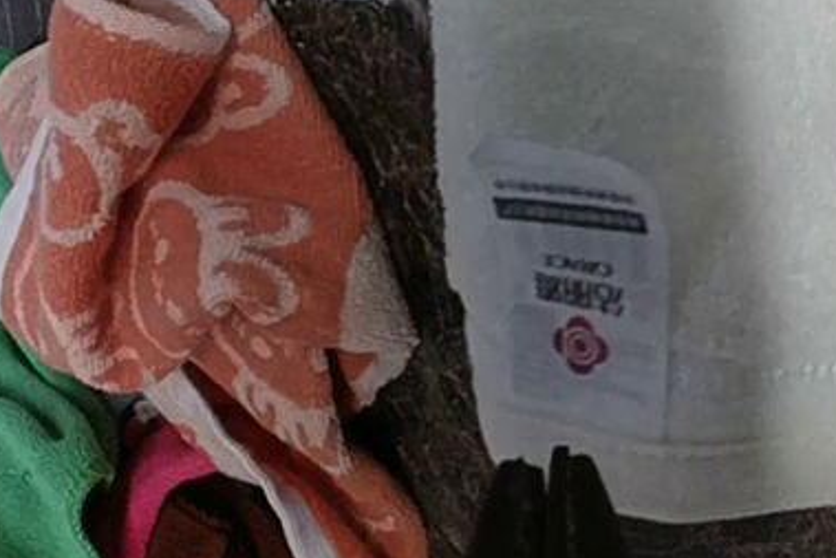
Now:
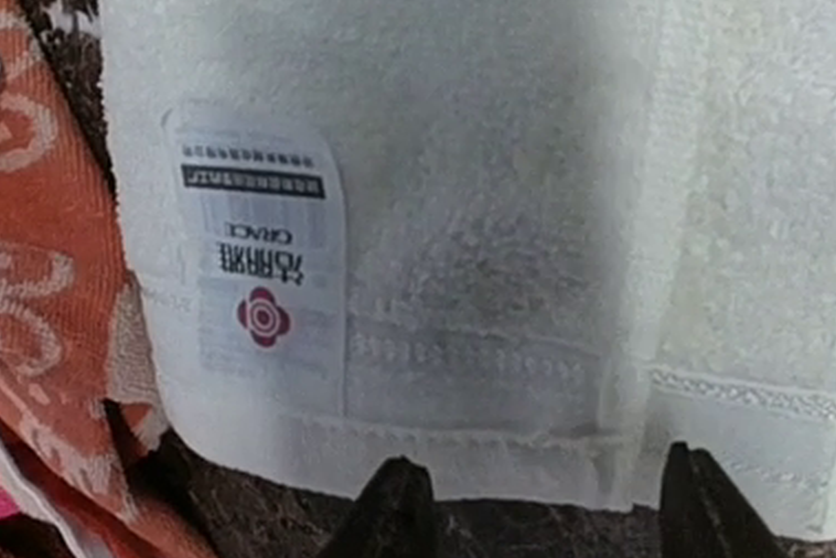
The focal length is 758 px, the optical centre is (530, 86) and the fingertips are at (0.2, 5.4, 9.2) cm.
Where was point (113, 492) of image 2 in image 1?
[329, 446]
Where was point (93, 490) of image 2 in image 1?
[308, 444]
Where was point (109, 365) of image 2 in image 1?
[345, 313]
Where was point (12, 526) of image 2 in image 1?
[206, 485]
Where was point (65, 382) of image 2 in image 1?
[298, 331]
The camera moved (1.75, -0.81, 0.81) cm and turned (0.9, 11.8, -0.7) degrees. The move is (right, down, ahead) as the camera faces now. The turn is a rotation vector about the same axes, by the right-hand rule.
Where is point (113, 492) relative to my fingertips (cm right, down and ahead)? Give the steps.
In image 1: (329, 446)
Lens distortion: too large to triangulate
Estimated depth: about 15.2 cm
Right of the camera: about -10.5 cm
Down from the camera: about 10.2 cm
Offset = (right, down, depth) - fingertips = (-10.5, 10.2, 15.2) - (0.2, 5.4, 9.2) = (-10.7, 4.8, 6.0) cm
Between the fingers? no
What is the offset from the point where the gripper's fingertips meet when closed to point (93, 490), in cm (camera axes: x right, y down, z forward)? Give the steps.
In image 1: (308, 444)
Lens distortion: too large to triangulate
Estimated depth: about 15.1 cm
Right of the camera: about -11.1 cm
Down from the camera: about 10.2 cm
Offset = (right, down, depth) - fingertips = (-11.1, 10.2, 15.1) - (0.2, 5.4, 9.2) = (-11.3, 4.8, 5.9) cm
Between the fingers? no
